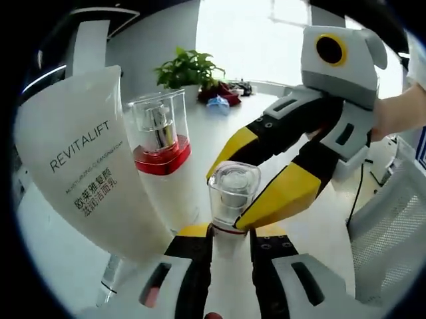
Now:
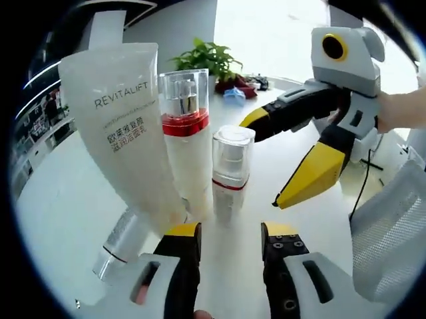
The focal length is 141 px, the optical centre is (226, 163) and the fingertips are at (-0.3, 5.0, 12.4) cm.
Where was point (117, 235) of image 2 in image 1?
[113, 271]
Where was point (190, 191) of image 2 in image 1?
[178, 224]
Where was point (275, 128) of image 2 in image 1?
[267, 153]
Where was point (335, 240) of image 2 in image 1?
[333, 243]
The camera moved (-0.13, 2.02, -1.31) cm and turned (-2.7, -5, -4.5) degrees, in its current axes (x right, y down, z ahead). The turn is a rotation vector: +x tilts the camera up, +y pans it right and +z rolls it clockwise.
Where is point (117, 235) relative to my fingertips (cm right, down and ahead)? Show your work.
Same point in image 1: (113, 271)
Lens distortion: too large to triangulate
Estimated depth ≈ 10.9 cm
Right of the camera ≈ -12.6 cm
Down from the camera ≈ 8.3 cm
Offset = (right, down, depth) − fingertips = (-12.6, 8.3, 10.9) − (-0.3, 5.0, 12.4) = (-12.3, 3.3, -1.5) cm
Between the fingers? no
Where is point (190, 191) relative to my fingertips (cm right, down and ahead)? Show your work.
Same point in image 1: (178, 224)
Lens distortion: too large to triangulate
Estimated depth ≈ 13.5 cm
Right of the camera ≈ -3.7 cm
Down from the camera ≈ 2.8 cm
Offset = (right, down, depth) − fingertips = (-3.7, 2.8, 13.5) − (-0.3, 5.0, 12.4) = (-3.4, -2.2, 1.1) cm
Between the fingers? no
